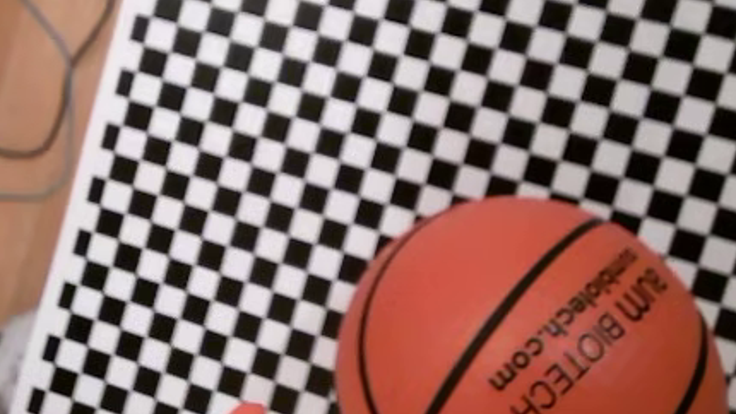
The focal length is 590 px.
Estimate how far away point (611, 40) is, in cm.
12.9
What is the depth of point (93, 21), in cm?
67.1
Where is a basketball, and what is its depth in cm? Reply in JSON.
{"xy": [529, 380], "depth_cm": 7.4}
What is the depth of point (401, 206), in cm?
13.5
